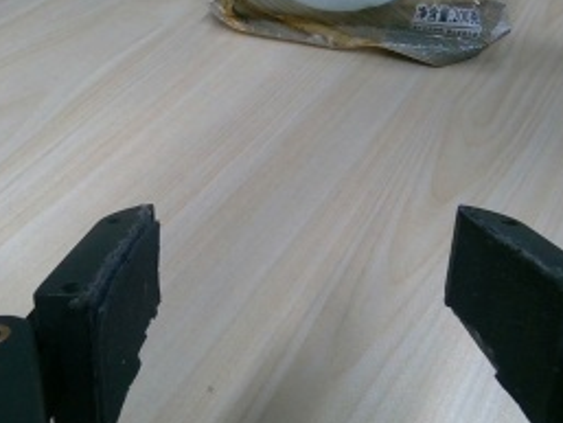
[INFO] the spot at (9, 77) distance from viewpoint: 21.1 cm.
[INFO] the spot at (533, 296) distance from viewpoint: 7.8 cm.
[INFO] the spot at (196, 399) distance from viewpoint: 14.4 cm.
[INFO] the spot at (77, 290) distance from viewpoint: 6.8 cm.
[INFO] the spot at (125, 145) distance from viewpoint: 19.5 cm.
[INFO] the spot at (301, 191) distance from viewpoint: 19.0 cm.
